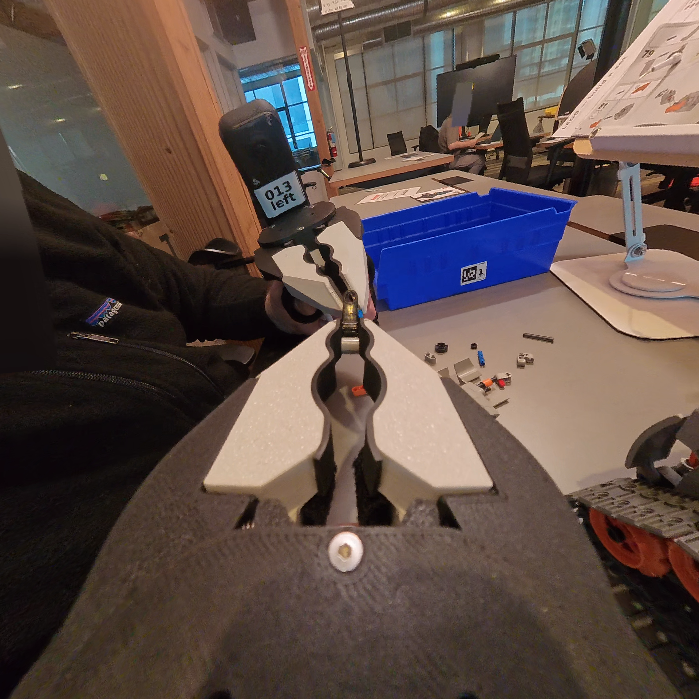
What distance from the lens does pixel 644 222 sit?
0.55 meters

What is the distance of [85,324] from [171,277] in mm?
144

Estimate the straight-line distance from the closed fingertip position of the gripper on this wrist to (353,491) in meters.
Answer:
0.16

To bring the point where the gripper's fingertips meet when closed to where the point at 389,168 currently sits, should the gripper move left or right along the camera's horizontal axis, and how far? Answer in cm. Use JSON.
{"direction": "right", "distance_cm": 24.6}

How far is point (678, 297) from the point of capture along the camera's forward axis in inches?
13.77

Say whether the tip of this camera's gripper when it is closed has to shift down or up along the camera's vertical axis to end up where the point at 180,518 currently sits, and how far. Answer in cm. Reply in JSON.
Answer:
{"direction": "down", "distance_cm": 4.8}

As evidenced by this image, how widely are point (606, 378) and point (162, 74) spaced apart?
835mm

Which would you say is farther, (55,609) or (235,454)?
(55,609)

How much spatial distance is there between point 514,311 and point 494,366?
123 mm

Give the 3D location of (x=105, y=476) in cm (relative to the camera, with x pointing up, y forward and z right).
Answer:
(-9.1, 21.2, -17.7)

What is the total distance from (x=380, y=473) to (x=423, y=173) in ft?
6.92

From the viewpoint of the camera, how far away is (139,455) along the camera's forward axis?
0.777 feet

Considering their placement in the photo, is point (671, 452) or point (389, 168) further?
point (389, 168)

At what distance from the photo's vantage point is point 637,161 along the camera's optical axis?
33.3 centimetres

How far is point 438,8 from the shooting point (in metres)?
4.82

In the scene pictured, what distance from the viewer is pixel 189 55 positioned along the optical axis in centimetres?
58.4

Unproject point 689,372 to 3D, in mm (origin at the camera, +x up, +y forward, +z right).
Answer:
(-21, 267, 310)

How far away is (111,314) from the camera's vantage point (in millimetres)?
284

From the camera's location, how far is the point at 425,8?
4744mm

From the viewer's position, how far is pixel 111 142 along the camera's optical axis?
3.00 metres

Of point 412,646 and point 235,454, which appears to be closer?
point 412,646

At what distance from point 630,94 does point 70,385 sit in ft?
2.19

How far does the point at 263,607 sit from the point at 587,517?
0.22 metres

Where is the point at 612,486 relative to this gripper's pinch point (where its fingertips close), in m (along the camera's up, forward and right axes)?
(-0.092, 0.014, 0.148)

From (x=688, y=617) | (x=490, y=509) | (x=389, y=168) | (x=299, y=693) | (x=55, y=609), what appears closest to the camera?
(x=299, y=693)

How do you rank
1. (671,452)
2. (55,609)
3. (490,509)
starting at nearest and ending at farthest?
(490,509), (55,609), (671,452)

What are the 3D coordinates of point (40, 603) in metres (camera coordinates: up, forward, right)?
(-0.143, 0.165, -0.174)
